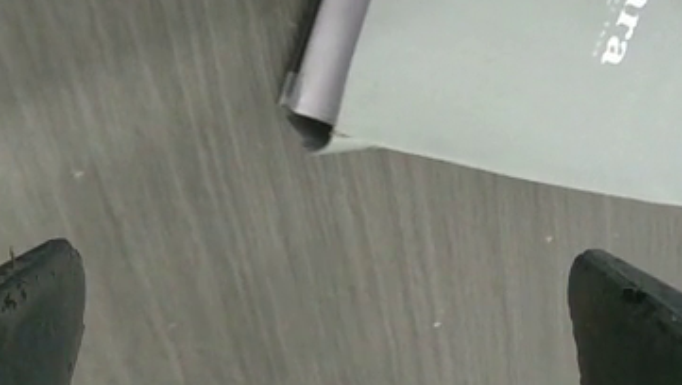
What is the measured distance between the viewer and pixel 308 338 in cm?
33.1

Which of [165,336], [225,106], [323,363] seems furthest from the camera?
[323,363]

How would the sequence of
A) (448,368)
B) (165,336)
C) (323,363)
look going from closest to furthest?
(165,336), (323,363), (448,368)

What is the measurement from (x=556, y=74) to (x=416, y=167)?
0.218 ft

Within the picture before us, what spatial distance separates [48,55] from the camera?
0.762 ft

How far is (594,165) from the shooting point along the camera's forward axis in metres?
0.33

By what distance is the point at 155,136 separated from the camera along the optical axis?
0.26m

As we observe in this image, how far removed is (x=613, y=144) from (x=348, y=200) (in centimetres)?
11.3

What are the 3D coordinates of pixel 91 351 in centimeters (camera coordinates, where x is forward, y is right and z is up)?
(27.7, -8.4, -5.4)

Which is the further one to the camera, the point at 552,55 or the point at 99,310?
the point at 552,55

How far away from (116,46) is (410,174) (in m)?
0.14

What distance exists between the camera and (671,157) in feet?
1.19

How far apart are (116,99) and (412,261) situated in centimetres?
15.2

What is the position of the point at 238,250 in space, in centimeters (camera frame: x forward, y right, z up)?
(29.6, -3.7, -2.1)

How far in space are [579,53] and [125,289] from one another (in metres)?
0.18

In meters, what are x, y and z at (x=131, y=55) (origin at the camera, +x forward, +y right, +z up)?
(0.246, -0.064, 0.042)

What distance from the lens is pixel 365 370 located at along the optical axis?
0.36m

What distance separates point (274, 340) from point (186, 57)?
0.12 m

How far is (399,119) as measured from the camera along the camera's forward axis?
26.8 centimetres

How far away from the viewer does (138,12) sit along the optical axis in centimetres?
24.3

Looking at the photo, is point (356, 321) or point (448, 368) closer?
point (356, 321)

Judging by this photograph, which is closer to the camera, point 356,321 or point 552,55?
point 552,55

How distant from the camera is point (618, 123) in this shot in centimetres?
33.2
